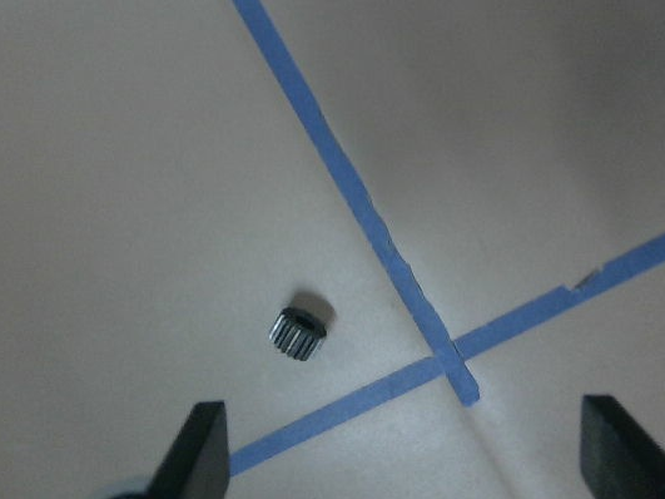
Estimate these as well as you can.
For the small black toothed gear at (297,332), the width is 0.02 metres.
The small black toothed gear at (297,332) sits 0.25 metres from the camera.
